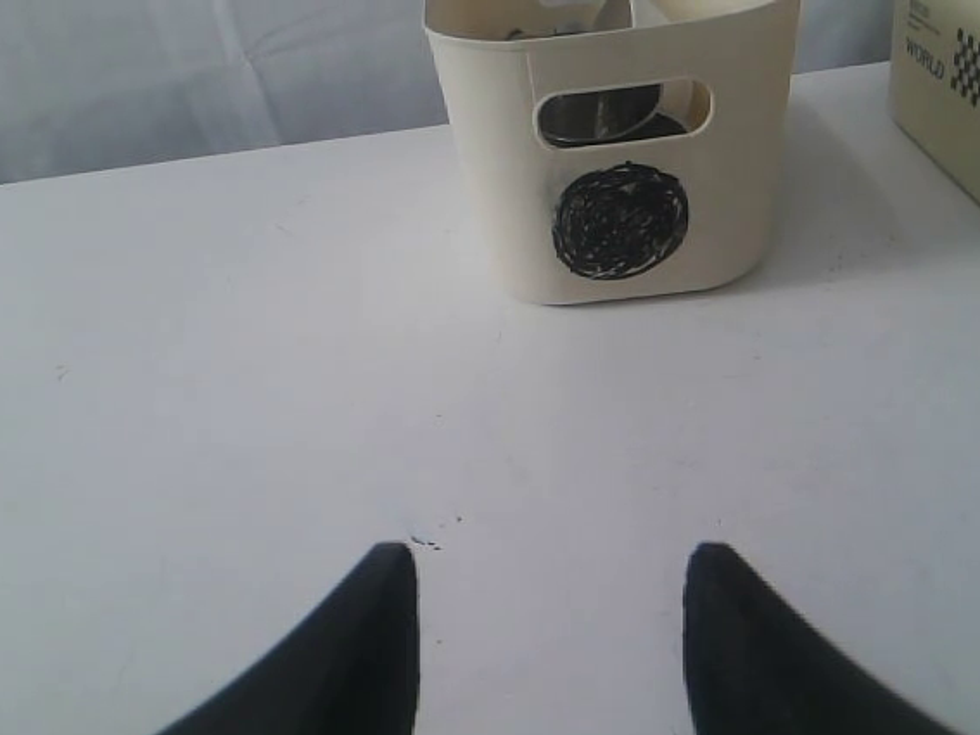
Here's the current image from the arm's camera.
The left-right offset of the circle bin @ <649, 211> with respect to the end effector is 50 millimetres right.
